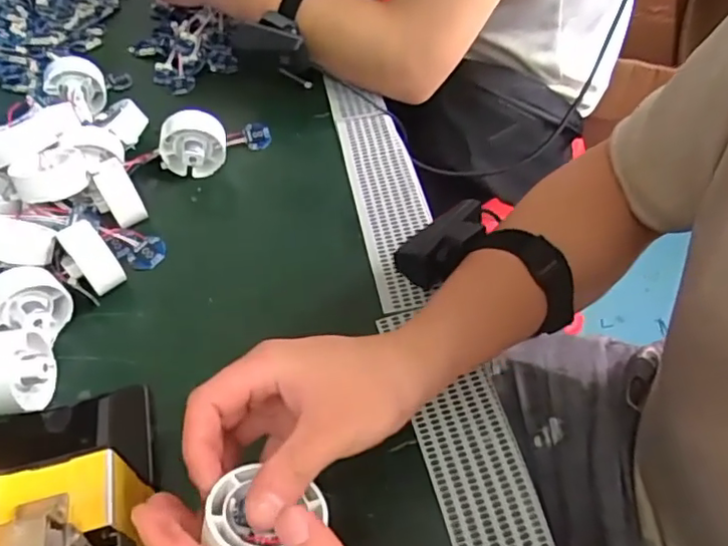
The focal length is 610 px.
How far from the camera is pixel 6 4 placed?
28.02 inches

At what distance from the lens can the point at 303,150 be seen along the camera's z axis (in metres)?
0.56

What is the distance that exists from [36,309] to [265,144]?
0.24 meters

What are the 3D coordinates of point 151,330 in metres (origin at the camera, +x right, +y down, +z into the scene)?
(-0.155, 0.042, 0.440)

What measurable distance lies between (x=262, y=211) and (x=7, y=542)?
0.31m

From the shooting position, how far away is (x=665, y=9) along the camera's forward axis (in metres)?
1.17

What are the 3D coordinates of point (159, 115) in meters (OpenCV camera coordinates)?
(-0.202, -0.155, 0.596)

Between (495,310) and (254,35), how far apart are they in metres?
0.37

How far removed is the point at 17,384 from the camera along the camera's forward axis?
15.31 inches

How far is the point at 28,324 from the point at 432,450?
0.29 metres

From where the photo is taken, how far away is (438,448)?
363mm

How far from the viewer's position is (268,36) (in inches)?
21.93

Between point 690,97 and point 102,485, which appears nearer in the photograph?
point 102,485

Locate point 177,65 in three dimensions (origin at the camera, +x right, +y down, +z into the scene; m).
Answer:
(-0.197, -0.219, 0.639)

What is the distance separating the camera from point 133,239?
0.49 metres

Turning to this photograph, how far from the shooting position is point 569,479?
1.719 ft

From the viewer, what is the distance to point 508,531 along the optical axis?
34.1 centimetres

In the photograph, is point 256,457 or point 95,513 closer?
point 95,513

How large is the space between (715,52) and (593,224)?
0.13 metres

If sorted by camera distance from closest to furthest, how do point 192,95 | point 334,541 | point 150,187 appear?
point 334,541, point 150,187, point 192,95

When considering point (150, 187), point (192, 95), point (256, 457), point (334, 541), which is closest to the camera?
point (334, 541)

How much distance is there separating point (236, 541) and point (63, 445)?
0.25 metres

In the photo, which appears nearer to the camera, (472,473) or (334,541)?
(334,541)
